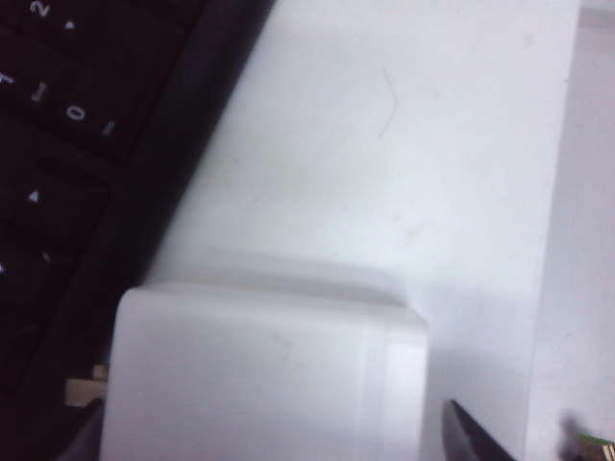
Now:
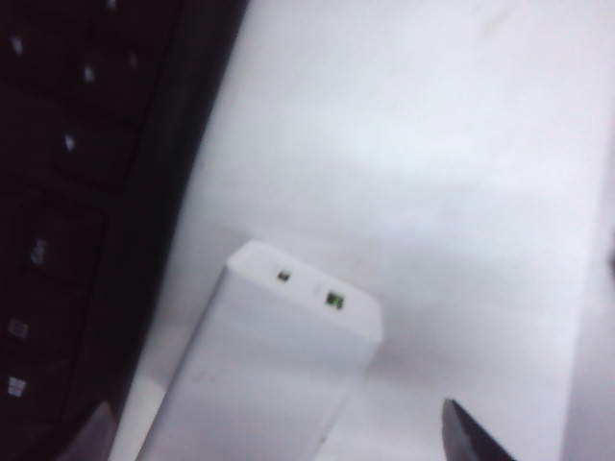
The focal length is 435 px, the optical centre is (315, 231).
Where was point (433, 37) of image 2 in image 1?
[351, 236]
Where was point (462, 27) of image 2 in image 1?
[378, 229]
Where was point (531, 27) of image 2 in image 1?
[444, 233]
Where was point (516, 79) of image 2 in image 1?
[431, 280]
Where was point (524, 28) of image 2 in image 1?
[436, 233]
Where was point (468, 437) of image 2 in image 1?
on the gripper
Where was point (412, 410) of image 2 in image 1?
out of view
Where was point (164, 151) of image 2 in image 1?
[59, 342]
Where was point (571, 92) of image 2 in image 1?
[486, 297]
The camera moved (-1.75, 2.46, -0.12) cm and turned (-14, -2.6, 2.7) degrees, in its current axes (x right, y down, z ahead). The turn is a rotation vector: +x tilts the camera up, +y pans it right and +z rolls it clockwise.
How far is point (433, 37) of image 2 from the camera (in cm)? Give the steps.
In image 1: (351, 236)
Lens distortion: small
With the camera's turn undone = (351, 236) rotated by (14, 2.6, -2.7) degrees = (370, 125)
Shift in y = 125 - 37 = 88 px
Pixels from centre = 125 - 231 = -106 px
Depth = (focal length × move down - pixels from centre × move ahead) / shift = (435 × 2.46 - (-106) × (-0.12)) / 88 = (1070.1 - 12.72) / 88 = 1057.38 / 88 = 12.0 cm
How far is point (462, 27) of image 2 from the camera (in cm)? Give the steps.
In image 1: (378, 229)
Lens distortion: small
With the camera's turn undone = (378, 229) rotated by (14, 2.6, -2.7) degrees = (398, 116)
Shift in y = 116 - 27 = 89 px
Pixels from centre = 116 - 231 = -115 px
Depth = (focal length × move down - pixels from centre × move ahead) / shift = (435 × 2.46 - (-115) × (-0.12)) / 89 = (1070.1 - 13.8) / 89 = 1056.3 / 89 = 11.9 cm
